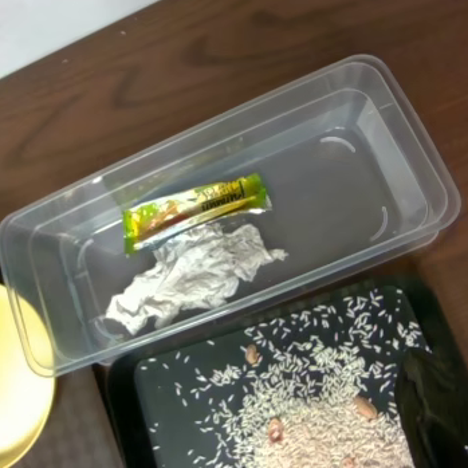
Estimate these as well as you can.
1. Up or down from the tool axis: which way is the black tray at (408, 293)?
Down.
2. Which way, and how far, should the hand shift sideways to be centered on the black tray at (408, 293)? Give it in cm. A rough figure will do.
Right by 19 centimetres.
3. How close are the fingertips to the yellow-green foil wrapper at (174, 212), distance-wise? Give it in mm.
Approx. 302 millimetres.
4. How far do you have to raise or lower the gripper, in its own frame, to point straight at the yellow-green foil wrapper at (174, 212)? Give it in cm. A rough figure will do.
Down by 8 centimetres.
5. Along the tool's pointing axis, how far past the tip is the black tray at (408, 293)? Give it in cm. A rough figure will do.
Approx. 23 centimetres.
